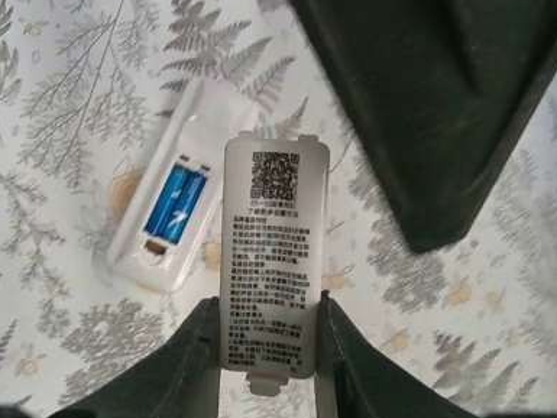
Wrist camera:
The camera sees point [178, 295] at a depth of 346 mm.
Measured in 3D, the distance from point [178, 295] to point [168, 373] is 260 mm.
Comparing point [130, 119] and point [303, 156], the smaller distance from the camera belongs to point [303, 156].
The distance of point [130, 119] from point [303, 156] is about 253 mm.
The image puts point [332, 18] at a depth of 94 mm.
